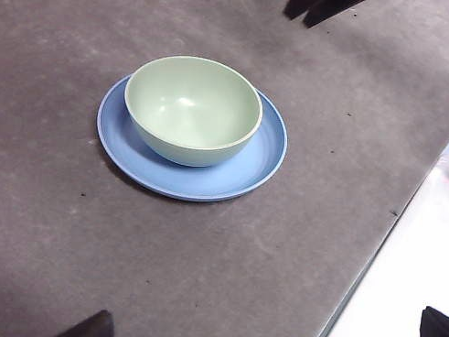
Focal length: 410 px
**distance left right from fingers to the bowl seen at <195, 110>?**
8.5cm to the left

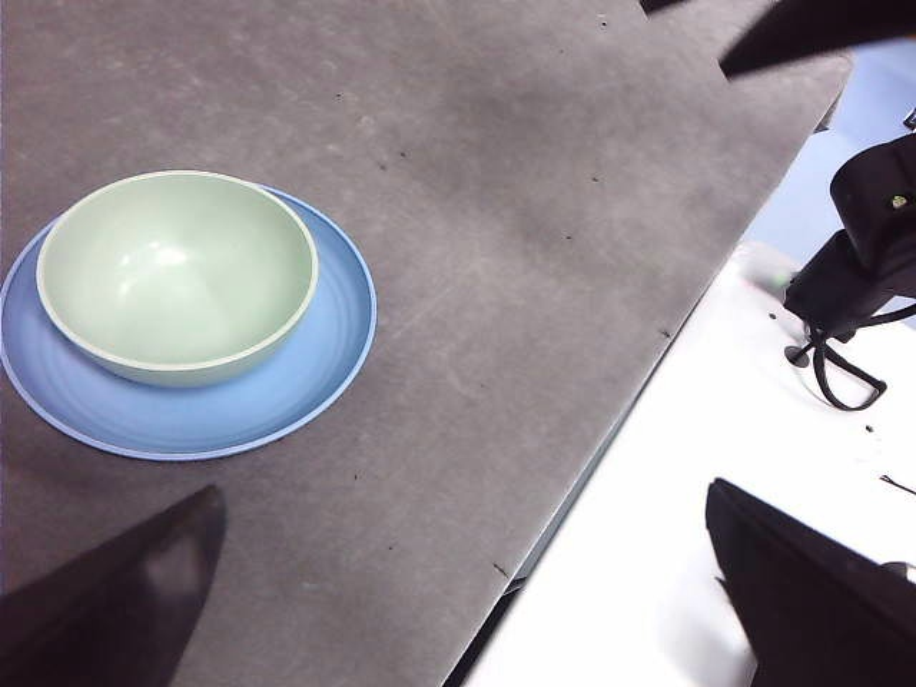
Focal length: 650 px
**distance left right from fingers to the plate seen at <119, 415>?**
18.9cm to the left

